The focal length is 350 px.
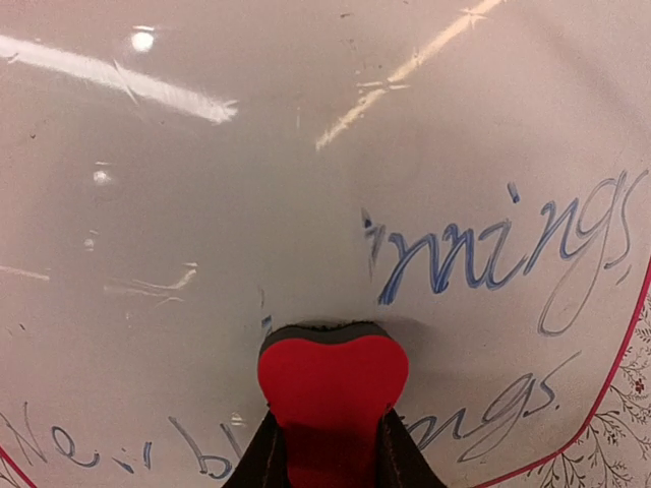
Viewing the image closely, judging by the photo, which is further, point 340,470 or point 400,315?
point 400,315

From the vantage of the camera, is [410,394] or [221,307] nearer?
[221,307]

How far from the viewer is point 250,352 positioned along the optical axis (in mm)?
99

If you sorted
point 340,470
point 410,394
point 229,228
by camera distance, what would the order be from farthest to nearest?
point 410,394 → point 229,228 → point 340,470

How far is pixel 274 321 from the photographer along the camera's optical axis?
0.316 feet

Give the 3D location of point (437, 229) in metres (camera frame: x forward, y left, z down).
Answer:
(0.093, -0.030, -0.004)

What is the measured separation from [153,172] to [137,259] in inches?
0.97

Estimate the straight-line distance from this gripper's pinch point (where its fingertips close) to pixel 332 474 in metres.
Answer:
0.02

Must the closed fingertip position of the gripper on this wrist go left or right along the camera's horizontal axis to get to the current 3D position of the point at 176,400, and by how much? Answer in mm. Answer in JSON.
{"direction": "left", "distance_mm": 53}

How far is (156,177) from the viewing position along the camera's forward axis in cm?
7.8

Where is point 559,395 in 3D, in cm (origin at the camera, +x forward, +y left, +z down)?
(13.4, -11.5, 7.6)

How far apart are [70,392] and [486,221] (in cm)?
15.7

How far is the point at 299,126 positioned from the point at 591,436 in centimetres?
30.8

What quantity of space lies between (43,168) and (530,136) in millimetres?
139

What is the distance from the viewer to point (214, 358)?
99 millimetres

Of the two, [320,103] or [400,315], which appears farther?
[400,315]

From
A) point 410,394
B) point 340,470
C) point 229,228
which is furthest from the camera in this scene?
point 410,394

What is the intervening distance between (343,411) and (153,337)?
6.0 centimetres

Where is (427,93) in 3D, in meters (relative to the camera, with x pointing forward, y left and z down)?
(0.079, -0.025, -0.038)

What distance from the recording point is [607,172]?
0.309 ft

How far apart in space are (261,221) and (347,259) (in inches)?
0.97

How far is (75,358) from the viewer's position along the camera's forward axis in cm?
9.3

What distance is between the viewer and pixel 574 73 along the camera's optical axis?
3.17 inches

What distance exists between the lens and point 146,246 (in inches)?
3.31

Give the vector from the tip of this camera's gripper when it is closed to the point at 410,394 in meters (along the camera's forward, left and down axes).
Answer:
(0.021, -0.028, 0.002)

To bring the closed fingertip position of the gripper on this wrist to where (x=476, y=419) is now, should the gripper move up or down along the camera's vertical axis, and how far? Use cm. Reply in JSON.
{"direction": "down", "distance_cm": 2.4}

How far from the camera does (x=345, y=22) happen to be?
0.07 m
